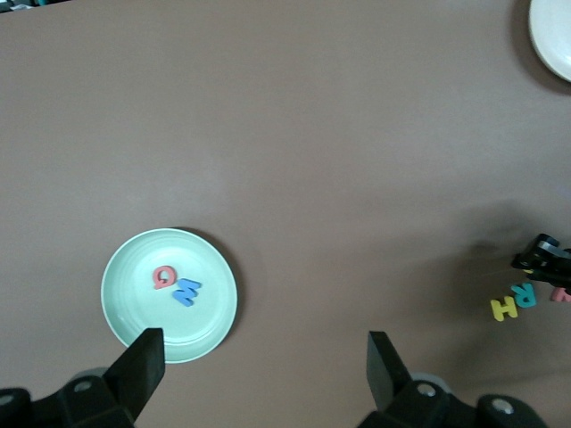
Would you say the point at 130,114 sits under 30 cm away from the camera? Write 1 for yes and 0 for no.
0

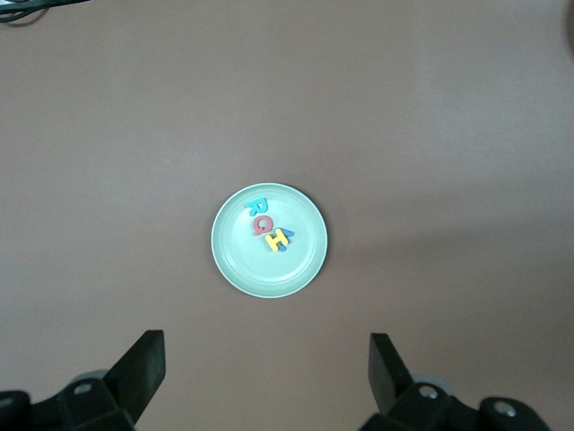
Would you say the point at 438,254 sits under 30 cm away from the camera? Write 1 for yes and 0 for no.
0

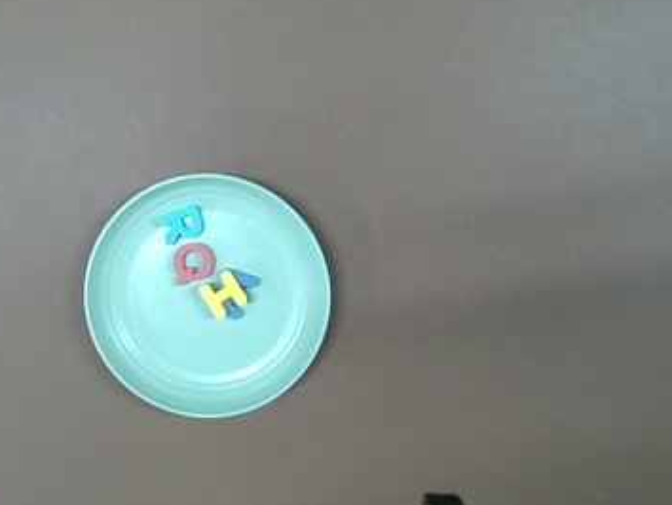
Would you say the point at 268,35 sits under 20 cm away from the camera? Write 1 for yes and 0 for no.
0

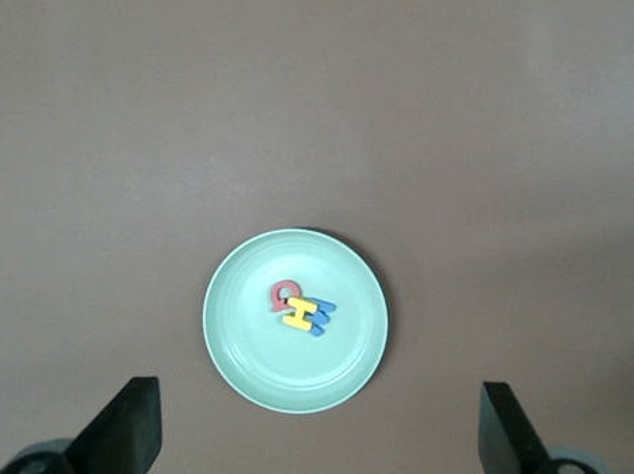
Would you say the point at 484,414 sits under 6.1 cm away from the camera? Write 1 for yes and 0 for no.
0

